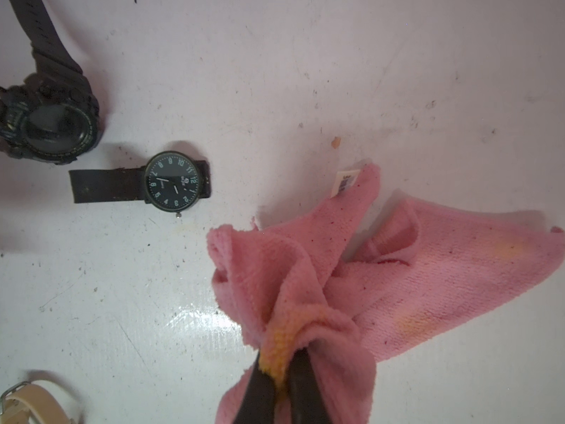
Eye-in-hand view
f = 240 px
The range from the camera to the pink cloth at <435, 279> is 5.9 in.
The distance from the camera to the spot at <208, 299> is 7.1 in.
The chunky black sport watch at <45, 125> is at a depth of 6.0 in.
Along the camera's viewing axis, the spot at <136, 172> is 6.5 in out.
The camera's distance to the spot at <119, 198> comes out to 6.4 in.
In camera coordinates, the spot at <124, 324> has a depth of 7.6 in.
